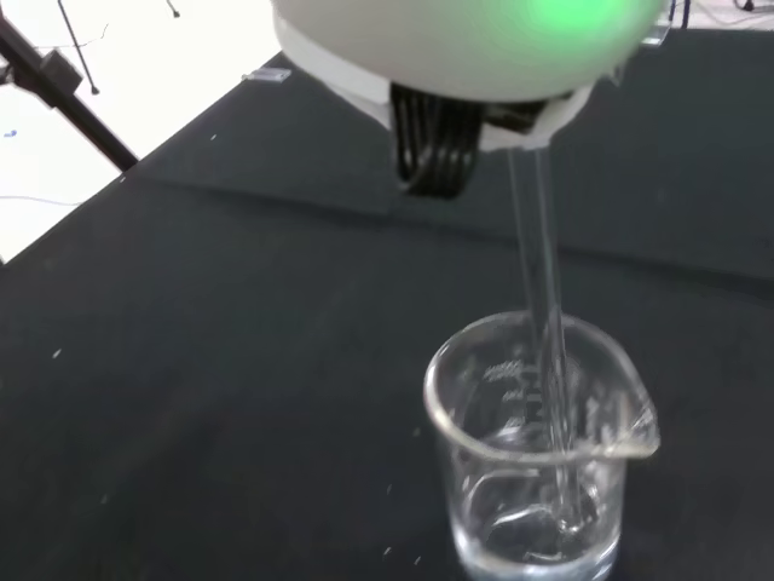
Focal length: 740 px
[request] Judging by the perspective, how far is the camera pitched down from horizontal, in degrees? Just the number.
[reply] 40
